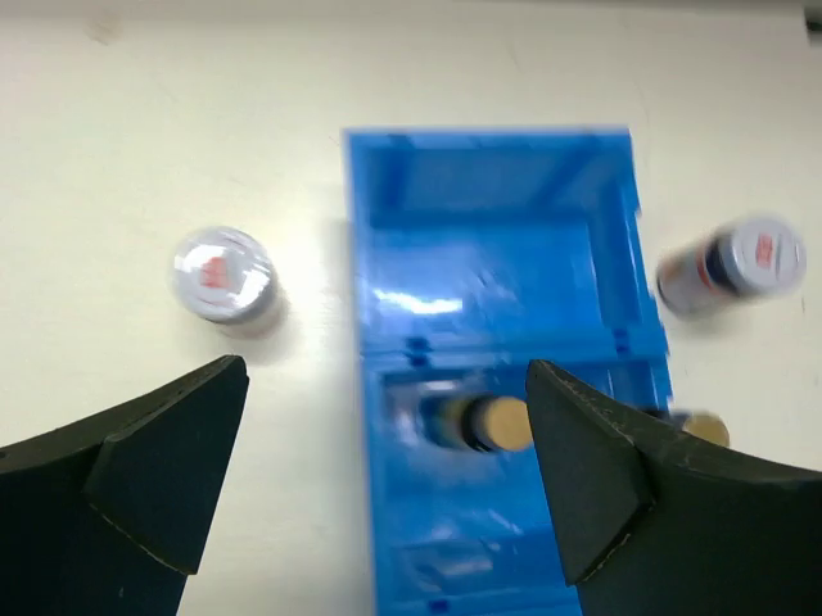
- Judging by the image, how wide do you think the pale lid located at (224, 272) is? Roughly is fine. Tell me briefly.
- Maybe 63 millimeters.
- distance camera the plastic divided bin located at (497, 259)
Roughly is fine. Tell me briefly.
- Looks like 448 millimeters.
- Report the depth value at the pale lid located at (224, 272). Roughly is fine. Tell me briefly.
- About 327 millimeters from the camera.
